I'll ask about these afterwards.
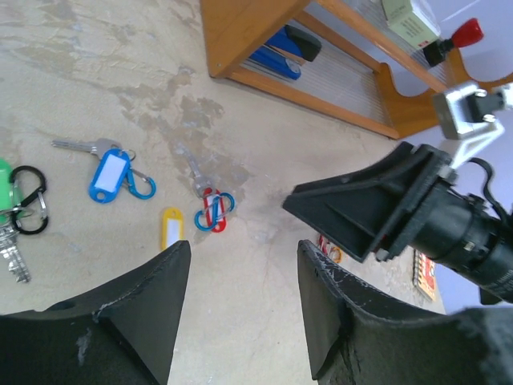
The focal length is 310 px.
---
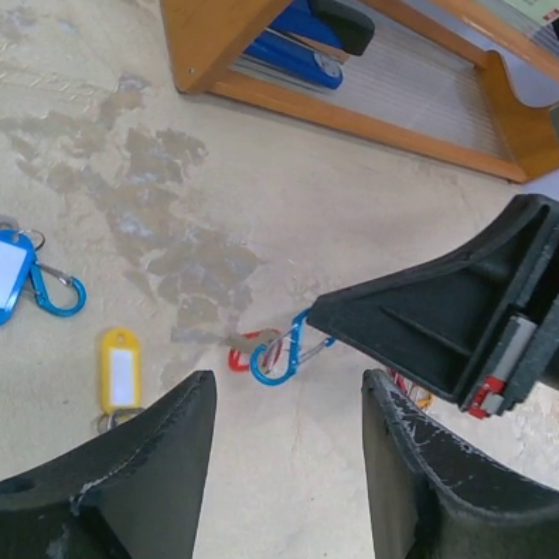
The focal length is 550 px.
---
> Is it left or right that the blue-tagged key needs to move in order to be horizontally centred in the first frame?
right
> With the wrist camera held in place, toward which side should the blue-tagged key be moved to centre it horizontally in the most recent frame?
right
